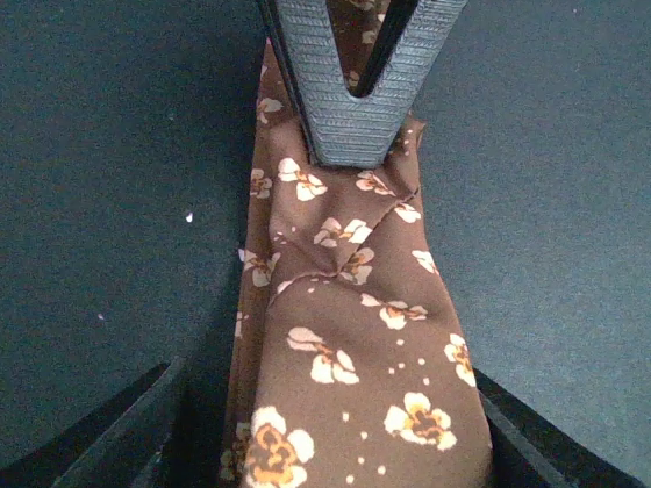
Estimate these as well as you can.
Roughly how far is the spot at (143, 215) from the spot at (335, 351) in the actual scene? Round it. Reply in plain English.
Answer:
The 3D distance between the spot at (143, 215) and the spot at (335, 351) comes to 7 cm.
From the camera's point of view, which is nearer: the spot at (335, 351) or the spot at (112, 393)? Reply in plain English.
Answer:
Of the spot at (335, 351) and the spot at (112, 393), the shallower in depth is the spot at (335, 351).
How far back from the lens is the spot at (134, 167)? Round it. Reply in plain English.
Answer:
The spot at (134, 167) has a depth from the camera of 12 cm.
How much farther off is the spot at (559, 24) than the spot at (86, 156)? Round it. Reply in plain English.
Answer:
The depth gap between the spot at (86, 156) and the farther spot at (559, 24) is 4 cm.
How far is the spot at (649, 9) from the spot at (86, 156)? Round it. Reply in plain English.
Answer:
The spot at (649, 9) and the spot at (86, 156) sit about 20 cm from each other.
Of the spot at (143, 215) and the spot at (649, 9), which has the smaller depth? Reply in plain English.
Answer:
In the depth comparison of the spot at (143, 215) and the spot at (649, 9), the closer one is the spot at (143, 215).
